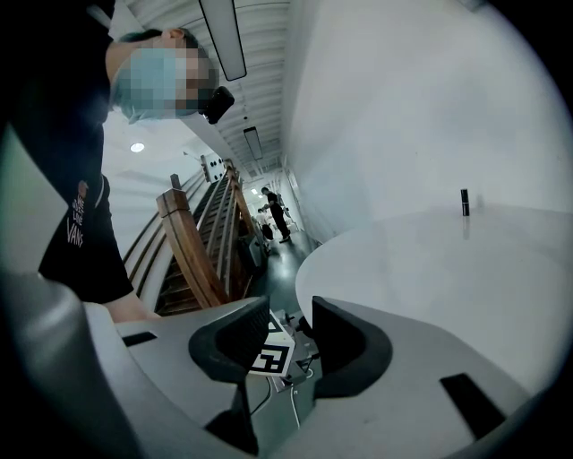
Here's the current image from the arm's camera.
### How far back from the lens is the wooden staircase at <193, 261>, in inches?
Relative to the camera, the wooden staircase at <193, 261> sits at a depth of 29.4 inches.

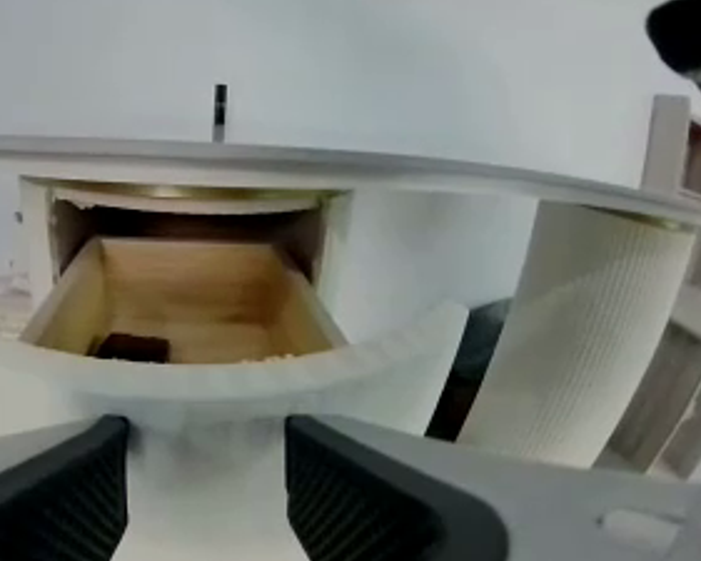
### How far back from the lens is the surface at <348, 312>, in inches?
Relative to the camera, the surface at <348, 312> sits at a depth of 37.8 inches.

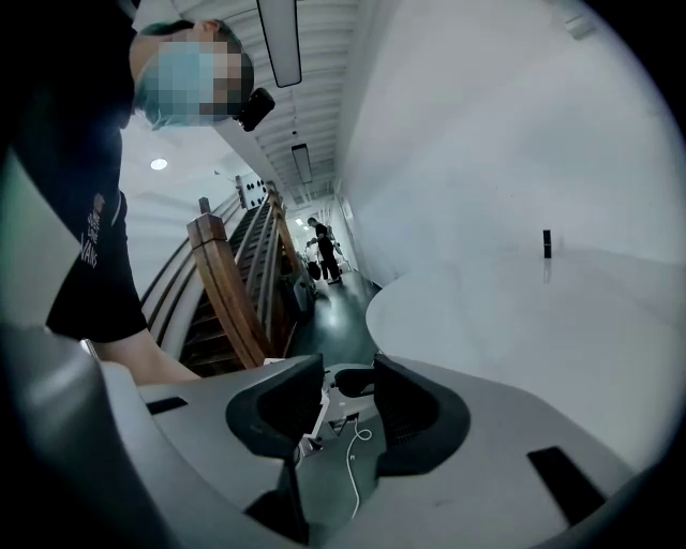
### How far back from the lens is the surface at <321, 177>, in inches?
Relative to the camera, the surface at <321, 177> sits at a depth of 119.0 inches.

